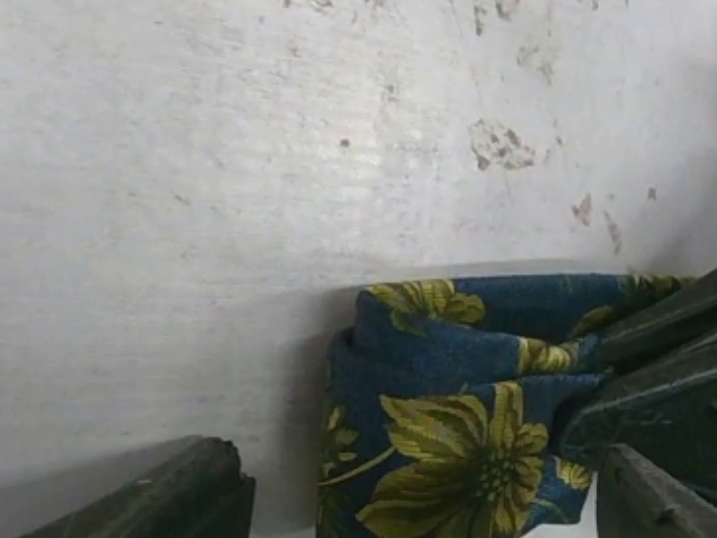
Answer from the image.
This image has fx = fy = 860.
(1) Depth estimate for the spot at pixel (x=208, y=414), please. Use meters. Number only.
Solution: 0.151
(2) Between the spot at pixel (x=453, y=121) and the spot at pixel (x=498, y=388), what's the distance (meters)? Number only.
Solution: 0.063
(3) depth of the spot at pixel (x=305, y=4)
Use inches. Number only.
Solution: 6.3
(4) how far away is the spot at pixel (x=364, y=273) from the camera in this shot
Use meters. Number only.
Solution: 0.172
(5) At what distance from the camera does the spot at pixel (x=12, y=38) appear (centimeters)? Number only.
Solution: 12.8
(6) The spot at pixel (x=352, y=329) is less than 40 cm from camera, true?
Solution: Yes.
